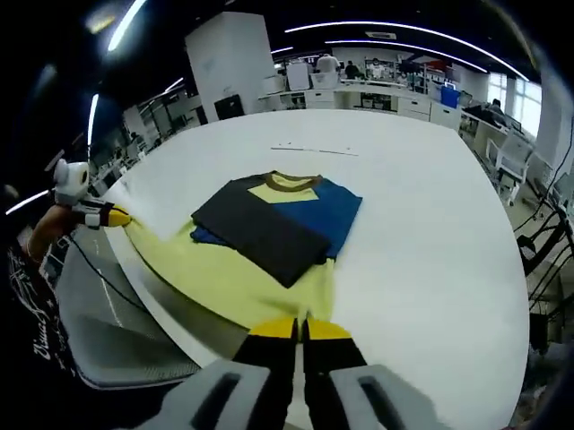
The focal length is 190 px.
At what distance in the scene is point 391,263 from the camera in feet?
0.801

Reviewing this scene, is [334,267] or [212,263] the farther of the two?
[212,263]

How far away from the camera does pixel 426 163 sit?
0.417 meters

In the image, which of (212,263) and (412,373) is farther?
(212,263)

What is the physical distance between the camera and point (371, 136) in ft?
1.868

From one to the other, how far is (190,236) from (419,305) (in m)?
0.415

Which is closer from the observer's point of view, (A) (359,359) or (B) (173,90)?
(A) (359,359)

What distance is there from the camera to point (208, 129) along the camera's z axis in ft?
3.773

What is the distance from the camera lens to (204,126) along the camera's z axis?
4.321 ft

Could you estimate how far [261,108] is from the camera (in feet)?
8.521

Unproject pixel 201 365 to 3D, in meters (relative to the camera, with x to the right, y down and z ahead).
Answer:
(-0.126, 0.180, 0.178)

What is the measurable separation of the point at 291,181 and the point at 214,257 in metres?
0.234

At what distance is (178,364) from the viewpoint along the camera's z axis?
170mm

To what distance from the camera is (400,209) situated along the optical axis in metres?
0.314

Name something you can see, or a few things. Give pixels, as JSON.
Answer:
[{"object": "grey chair", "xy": [108, 313]}]

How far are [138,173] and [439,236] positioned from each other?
1.499 meters

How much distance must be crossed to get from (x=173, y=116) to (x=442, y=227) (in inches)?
262.68

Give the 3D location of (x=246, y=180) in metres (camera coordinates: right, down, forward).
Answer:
(-0.127, -0.125, 0.456)
